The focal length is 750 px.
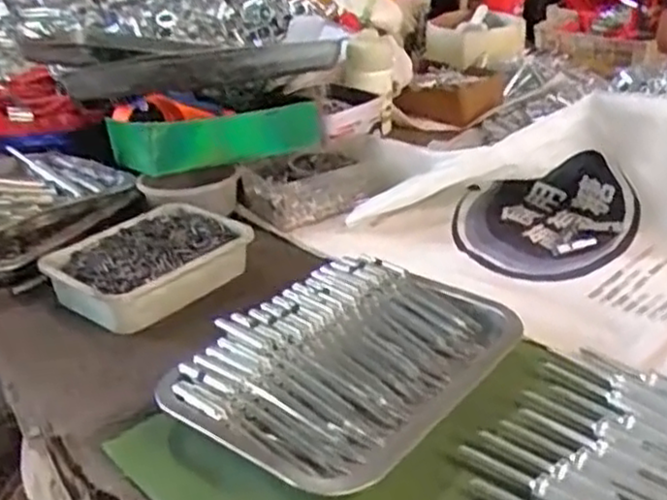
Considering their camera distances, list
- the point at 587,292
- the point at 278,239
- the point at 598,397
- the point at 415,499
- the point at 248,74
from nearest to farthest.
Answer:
1. the point at 415,499
2. the point at 598,397
3. the point at 587,292
4. the point at 278,239
5. the point at 248,74

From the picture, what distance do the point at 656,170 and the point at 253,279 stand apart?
0.442 meters

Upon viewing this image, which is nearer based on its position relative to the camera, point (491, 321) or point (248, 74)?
point (491, 321)

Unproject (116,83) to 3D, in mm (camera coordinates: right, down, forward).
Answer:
(-247, -190, 868)

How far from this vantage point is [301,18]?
43.32 inches

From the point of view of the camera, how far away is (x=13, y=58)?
0.992 meters

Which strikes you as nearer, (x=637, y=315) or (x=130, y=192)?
(x=637, y=315)

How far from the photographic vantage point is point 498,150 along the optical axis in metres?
0.746

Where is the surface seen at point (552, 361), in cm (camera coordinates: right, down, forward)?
(17.1, 8.8, 57.8)

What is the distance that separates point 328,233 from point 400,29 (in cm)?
72.8

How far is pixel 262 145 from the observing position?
0.920 m

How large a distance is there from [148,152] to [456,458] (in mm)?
542

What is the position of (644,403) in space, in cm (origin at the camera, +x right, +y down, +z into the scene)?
(22.6, 11.2, 53.3)

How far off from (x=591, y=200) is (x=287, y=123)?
361 millimetres

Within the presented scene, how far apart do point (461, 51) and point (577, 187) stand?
0.471 m

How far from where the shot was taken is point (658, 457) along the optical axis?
0.489 m

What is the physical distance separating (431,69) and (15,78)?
602mm

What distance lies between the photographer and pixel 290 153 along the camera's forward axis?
0.952 meters

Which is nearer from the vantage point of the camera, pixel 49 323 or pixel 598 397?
pixel 598 397

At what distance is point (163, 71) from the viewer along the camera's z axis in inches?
33.92

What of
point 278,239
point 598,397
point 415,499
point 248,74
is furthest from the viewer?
point 248,74

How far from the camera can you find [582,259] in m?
0.752

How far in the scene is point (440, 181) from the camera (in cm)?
75.6
